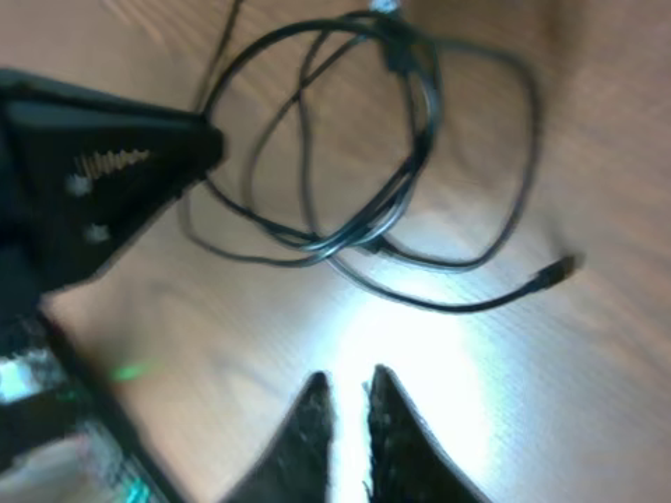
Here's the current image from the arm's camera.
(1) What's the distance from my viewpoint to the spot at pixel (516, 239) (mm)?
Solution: Approximately 266 mm.
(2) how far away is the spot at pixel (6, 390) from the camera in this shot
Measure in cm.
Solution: Close to 55.1 cm.
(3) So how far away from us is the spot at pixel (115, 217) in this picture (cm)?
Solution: The camera is 17.4 cm from the spot at pixel (115, 217).
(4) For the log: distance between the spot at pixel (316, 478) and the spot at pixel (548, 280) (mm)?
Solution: Around 233 mm.
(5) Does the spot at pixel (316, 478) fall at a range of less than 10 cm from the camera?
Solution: yes
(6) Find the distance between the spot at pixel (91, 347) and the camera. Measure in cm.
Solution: Its depth is about 54.6 cm.
